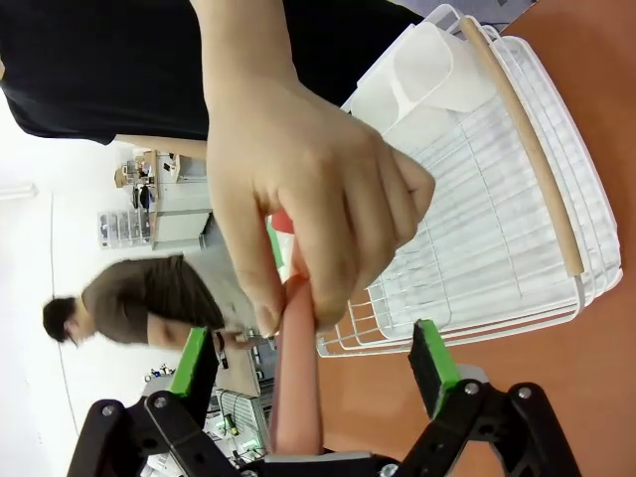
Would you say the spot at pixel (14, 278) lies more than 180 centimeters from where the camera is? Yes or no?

Yes.

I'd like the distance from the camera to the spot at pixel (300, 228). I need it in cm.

17.5

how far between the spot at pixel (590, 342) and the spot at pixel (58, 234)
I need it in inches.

238.2

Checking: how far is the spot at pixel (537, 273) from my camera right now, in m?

0.372

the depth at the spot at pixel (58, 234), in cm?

452.5

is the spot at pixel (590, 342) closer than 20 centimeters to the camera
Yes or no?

No.

